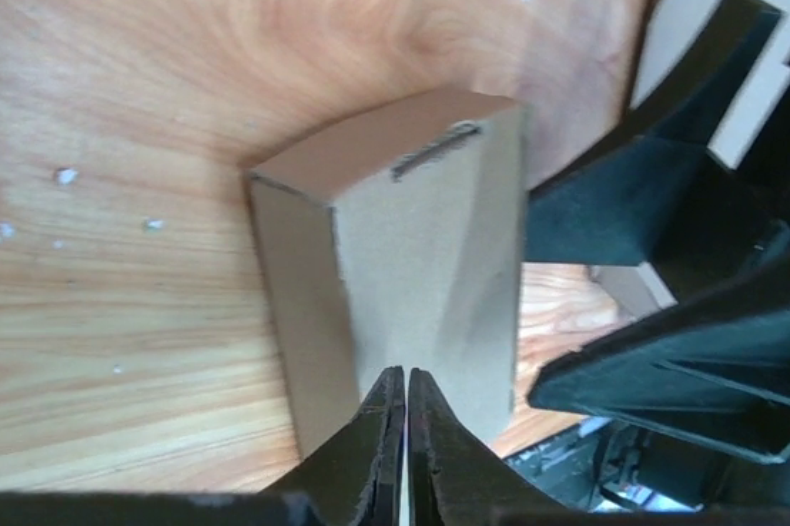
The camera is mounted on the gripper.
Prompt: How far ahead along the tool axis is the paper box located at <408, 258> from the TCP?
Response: 1.1 in

